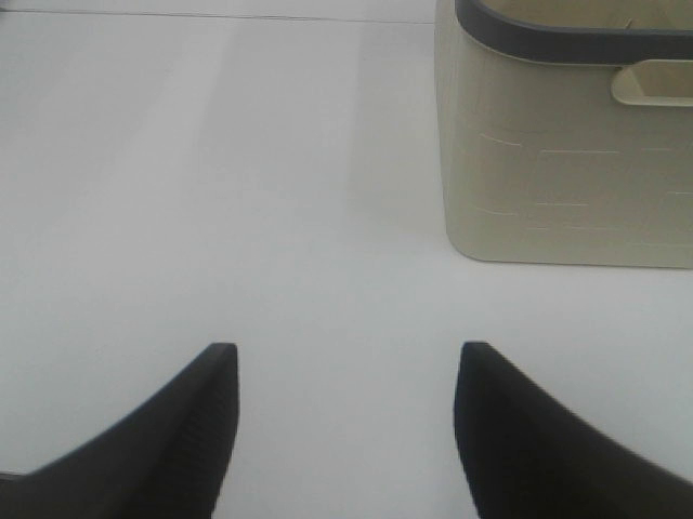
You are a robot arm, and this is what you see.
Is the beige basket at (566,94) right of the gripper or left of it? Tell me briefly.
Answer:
Looks like right.
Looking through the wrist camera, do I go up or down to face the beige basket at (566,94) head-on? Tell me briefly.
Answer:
Direction: up.
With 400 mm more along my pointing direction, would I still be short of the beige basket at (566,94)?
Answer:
no
